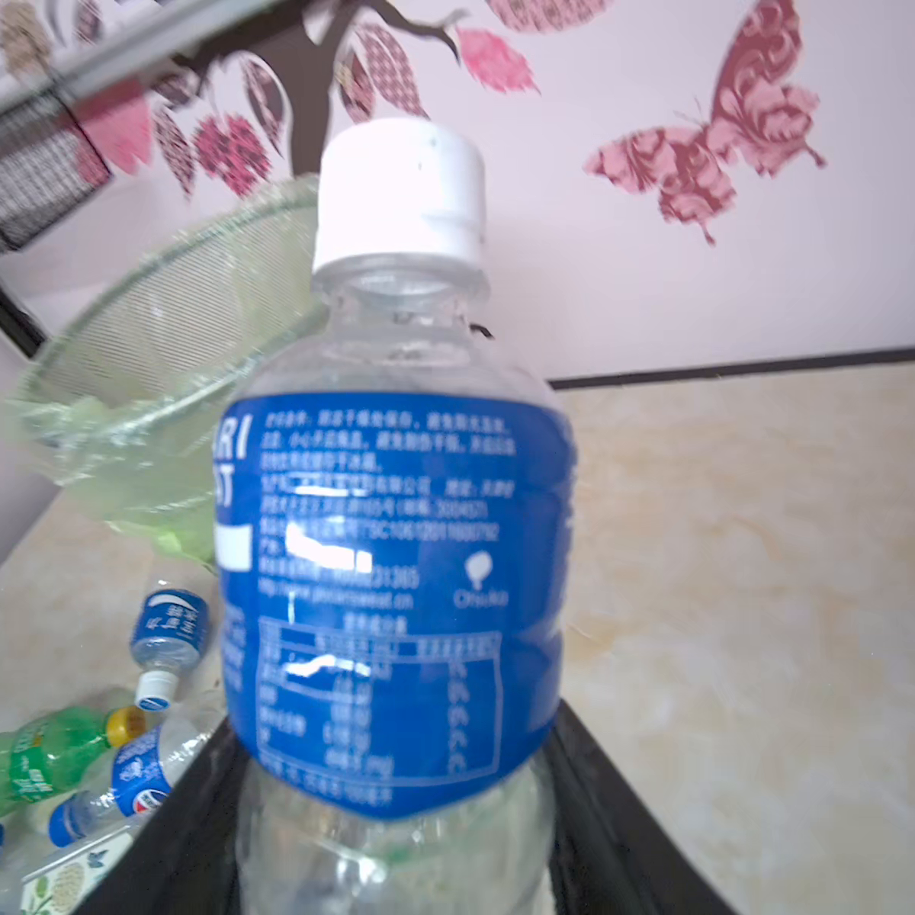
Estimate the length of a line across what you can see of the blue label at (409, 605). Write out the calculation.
Actual span ≈ 4.6 cm
Opposite edges: (226, 601), (559, 610)
Apparent span = √((559 - 226)² + (610 - 601)²) = 333 px
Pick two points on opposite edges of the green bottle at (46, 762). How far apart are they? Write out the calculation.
Actual span ≈ 5.9 cm
Opposite edges: (30, 722), (58, 792)
Apparent span = √((58 - 30)² + (792 - 722)²) = 75 px
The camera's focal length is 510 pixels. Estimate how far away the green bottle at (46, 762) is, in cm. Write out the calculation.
Distance = focal length × actual span / apparent span = 510 × 5.9 / 75 = 40.1 cm
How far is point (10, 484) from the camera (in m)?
0.79
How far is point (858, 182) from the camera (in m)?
0.43
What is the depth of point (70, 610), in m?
0.61
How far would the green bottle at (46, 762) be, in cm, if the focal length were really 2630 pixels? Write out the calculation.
Distance = focal length × actual span / apparent span = 2630 × 5.9 / 75 = 206.9 cm
